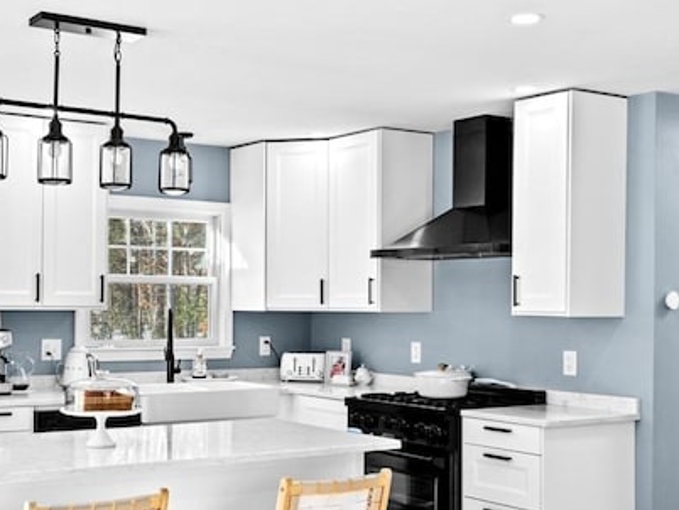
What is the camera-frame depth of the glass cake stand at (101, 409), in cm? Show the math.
Opposite edges: (59, 410), (142, 410)
Physical span across the view: about 27.6 cm
Span in pixels = 142 - 59 = 83 px
Focal length: about 1010 px
Distance = focal length * physical span / span in pixels = 1010 * 27.6 / 83 = 335.9 cm
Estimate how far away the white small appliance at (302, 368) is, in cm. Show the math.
Opposite edges: (279, 366), (325, 367)
Physical span across the view: about 30.0 cm
Span in pixels = sqrt((325 - 279)^2 + (367 - 366)^2) = 46 px
Distance = focal length * physical span / span in pixels = 1010 * 30.0 / 46 = 658.7 cm
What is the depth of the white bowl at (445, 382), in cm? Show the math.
Opposite edges: (414, 382), (469, 383)
Physical span across the view: about 29.1 cm
Span in pixels = sqrt((469 - 414)^2 + (383 - 382)^2) = 55 px
Distance = focal length * physical span / span in pixels = 1010 * 29.1 / 55 = 534.4 cm
